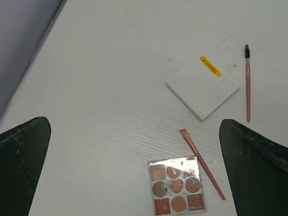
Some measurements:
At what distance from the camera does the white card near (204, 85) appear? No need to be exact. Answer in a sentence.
The depth is 40 cm.

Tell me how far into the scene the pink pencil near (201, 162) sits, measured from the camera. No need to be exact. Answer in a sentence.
Its depth is about 38 cm.

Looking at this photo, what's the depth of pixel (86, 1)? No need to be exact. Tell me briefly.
About 47 cm from the camera.

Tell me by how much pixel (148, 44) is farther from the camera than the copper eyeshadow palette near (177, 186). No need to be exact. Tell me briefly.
Looks like 7 cm.

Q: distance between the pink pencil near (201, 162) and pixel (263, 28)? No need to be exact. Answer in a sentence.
I get 23 cm.

